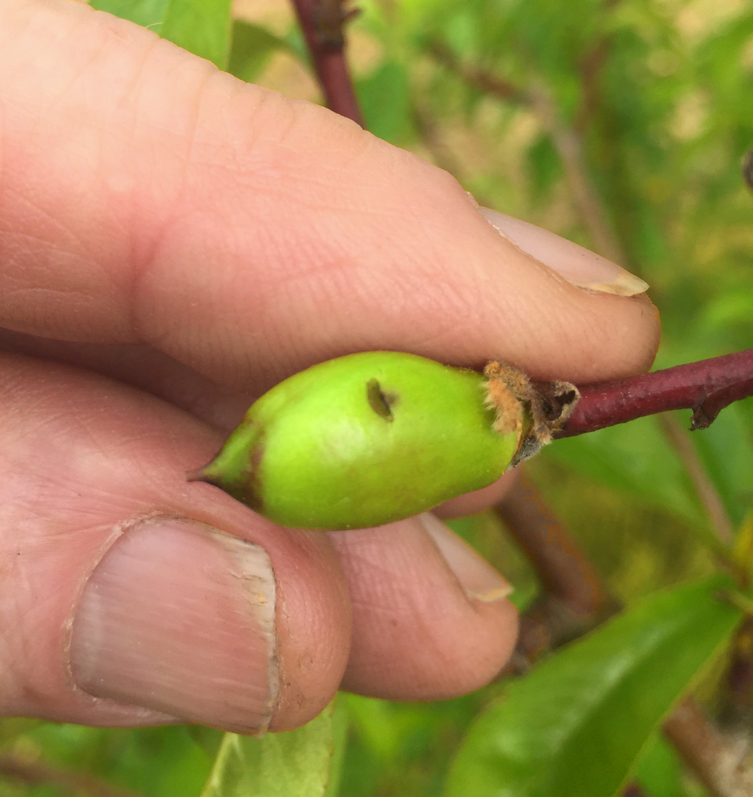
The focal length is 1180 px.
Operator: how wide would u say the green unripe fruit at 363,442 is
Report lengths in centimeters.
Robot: 1.3 centimeters
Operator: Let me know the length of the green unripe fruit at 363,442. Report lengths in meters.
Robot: 0.025 meters
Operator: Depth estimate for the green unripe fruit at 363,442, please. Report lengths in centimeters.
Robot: 8.9 centimeters
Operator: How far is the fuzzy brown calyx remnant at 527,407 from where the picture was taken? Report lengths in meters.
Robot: 0.097 meters
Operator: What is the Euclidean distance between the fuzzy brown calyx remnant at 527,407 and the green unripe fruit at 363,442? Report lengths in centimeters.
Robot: 1.6 centimeters
